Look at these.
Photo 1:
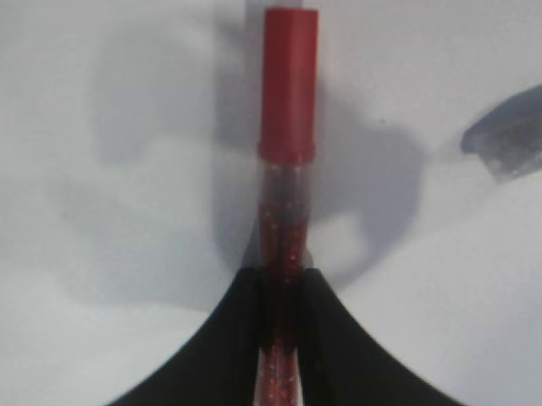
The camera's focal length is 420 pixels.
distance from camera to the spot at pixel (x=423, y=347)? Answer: 13.6 centimeters
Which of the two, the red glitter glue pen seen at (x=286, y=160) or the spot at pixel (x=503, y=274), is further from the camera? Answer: The spot at pixel (x=503, y=274)
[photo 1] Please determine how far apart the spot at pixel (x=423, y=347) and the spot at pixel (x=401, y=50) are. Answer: 9.4 centimeters
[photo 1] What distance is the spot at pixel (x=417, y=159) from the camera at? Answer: 11.1 centimeters
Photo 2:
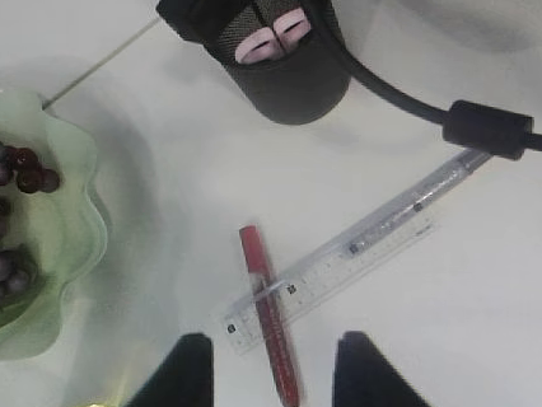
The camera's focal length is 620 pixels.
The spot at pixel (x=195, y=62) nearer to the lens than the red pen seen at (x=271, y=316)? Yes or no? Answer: No
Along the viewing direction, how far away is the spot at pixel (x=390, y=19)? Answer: 45.9 centimeters
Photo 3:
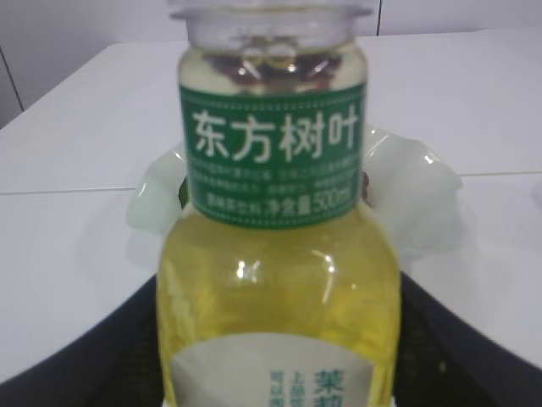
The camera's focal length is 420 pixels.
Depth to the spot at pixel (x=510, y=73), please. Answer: 62.7 centimeters
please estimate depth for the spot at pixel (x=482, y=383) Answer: 6.7 centimeters
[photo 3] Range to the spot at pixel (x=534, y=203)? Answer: 34.7 centimeters
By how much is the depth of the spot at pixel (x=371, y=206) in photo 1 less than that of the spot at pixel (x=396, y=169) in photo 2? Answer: 31.8 centimeters
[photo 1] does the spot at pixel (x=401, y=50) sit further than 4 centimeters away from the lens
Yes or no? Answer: Yes
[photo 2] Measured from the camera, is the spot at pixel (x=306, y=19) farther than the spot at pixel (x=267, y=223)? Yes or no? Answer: No
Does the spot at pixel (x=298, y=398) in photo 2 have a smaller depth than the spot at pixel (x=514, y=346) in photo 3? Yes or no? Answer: No
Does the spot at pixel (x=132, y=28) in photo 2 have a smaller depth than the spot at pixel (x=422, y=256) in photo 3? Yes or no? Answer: No
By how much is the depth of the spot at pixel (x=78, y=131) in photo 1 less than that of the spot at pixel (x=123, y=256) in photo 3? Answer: 20.7 centimeters
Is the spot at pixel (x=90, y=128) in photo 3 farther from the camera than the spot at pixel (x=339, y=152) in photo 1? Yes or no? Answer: Yes
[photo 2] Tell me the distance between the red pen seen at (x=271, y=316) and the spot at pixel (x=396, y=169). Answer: 13.2 centimeters
